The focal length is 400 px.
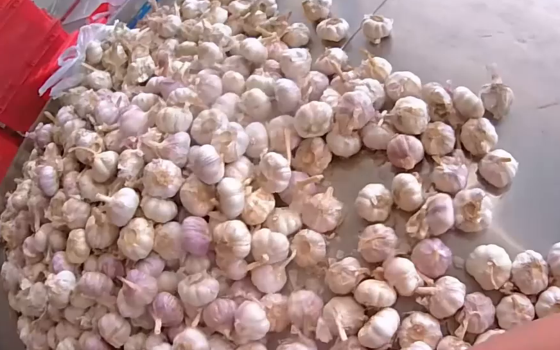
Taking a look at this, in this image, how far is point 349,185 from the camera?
58.3 cm

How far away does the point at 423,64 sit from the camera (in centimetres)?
60.6

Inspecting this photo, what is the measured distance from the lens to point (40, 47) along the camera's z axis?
1.617 metres

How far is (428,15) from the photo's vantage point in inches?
24.97

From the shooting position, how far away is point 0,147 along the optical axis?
5.856 ft

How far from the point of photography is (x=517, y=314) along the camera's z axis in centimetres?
39.1
